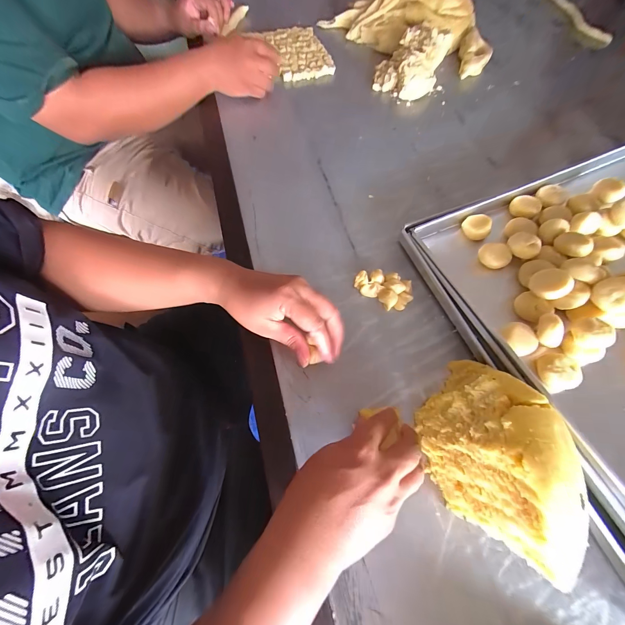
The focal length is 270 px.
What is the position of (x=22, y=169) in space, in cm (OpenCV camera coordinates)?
(-56.8, -28.0, 53.6)

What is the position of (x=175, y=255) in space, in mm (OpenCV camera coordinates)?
(-160, -67, 320)

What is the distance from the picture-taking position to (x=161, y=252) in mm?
324

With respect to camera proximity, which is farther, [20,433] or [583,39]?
[583,39]

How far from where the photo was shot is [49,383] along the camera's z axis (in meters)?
0.215

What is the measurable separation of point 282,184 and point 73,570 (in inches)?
19.21

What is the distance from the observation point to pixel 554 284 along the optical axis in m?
0.320

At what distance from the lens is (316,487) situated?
0.744ft

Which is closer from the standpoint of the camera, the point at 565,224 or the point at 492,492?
the point at 492,492

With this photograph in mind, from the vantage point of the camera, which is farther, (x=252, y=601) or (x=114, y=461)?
(x=114, y=461)

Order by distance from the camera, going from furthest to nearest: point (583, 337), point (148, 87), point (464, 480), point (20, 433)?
point (148, 87), point (583, 337), point (464, 480), point (20, 433)

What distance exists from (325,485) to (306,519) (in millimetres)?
27

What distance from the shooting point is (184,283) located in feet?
1.004

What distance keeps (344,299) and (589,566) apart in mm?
377

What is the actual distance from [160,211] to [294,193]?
13.11 inches

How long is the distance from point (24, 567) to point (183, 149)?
76.4cm

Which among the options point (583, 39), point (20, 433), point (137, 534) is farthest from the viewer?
point (583, 39)

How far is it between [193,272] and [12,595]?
9.99 inches

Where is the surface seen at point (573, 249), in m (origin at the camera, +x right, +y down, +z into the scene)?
(0.337, -0.081, 0.354)

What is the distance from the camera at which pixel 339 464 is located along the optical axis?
0.232 metres

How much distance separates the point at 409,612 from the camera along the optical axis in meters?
0.258

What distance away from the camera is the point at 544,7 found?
70.9 centimetres

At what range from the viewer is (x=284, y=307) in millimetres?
275
